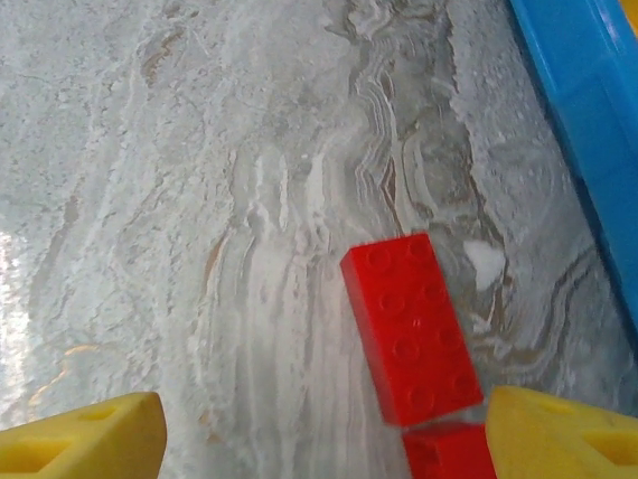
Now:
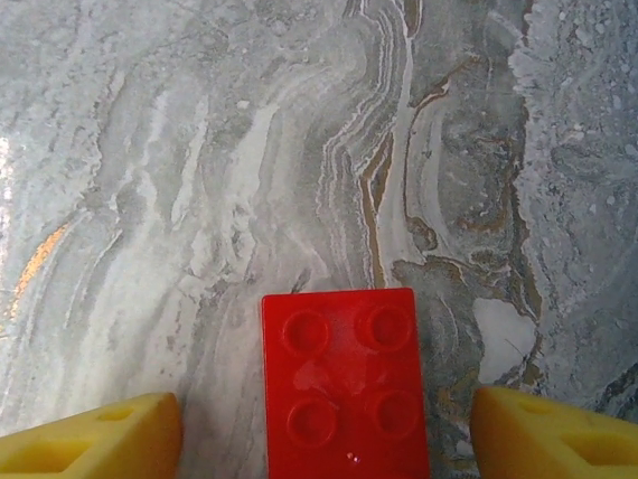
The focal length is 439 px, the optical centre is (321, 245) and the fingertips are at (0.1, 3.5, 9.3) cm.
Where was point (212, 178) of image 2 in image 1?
[297, 199]
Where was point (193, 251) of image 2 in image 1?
[296, 241]
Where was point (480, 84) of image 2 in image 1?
[436, 120]
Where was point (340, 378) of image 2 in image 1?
[402, 280]
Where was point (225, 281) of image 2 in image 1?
[318, 255]
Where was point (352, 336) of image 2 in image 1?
[402, 258]
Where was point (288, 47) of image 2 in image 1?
[322, 120]
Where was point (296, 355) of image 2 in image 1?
[376, 271]
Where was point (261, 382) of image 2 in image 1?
[352, 306]
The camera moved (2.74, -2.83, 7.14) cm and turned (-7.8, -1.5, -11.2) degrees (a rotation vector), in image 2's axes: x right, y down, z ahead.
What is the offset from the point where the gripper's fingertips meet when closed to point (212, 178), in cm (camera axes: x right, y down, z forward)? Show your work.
Match in image 1: (297, 199)
Lens distortion: small
With the camera's turn undone = (297, 199) rotated by (7.8, 1.5, 11.2) degrees = (324, 135)
Parallax in x = 324 - 212 = 112 px
Pixels from centre = 324 - 321 = 3 px
Depth = (focal length * move right - pixels from centre * move ahead) / parallax = (439 * 2.74 - 3 * 7.14) / 112 = (1202.86 - 21.42) / 112 = 1181.44 / 112 = 10.5 cm
Right of the camera = (x - centre x) * depth / focal length = (212 - 321) * 10.5 / 439 = -2.6 cm
Down from the camera = (y - centre y) * depth / focal length = (178 - 245) * 10.5 / 439 = -1.6 cm
From the fingertips = (right, down, depth) - fingertips = (-2.6, -1.6, 10.5) - (0.1, 3.5, 9.3) = (-2.7, -5.1, 1.2) cm
Between the fingers? no
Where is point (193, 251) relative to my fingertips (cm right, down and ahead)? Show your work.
Match in image 1: (296, 241)
Lens distortion: small
With the camera's turn undone = (296, 241) rotated by (7.8, 1.5, 11.2) degrees = (314, 177)
Parallax in x = 314 - 193 = 121 px
Pixels from centre = 314 - 321 = -7 px
Depth = (focal length * move right - pixels from centre * move ahead) / parallax = (439 * 2.74 - (-7) * 7.14) / 121 = (1202.86 - (-49.98)) / 121 = 1252.84 / 121 = 10.4 cm
Right of the camera = (x - centre x) * depth / focal length = (193 - 321) * 10.4 / 439 = -3.0 cm
Down from the camera = (y - centre y) * depth / focal length = (251 - 245) * 10.4 / 439 = 0.1 cm
From the fingertips = (right, down, depth) - fingertips = (-3.0, 0.1, 10.4) - (0.1, 3.5, 9.3) = (-3.1, -3.4, 1.1) cm
Between the fingers? no
